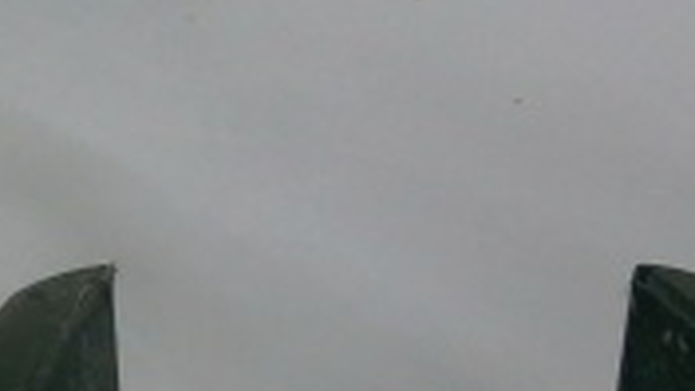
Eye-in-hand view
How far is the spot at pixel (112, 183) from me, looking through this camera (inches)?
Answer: 9.4 in
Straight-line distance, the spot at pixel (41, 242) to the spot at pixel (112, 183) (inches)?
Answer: 1.0 in
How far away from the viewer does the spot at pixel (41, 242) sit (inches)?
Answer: 9.0 in
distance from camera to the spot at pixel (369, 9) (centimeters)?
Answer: 27.0 cm
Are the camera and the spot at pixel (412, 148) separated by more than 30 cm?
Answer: no
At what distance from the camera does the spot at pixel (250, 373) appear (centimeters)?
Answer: 19.5 cm
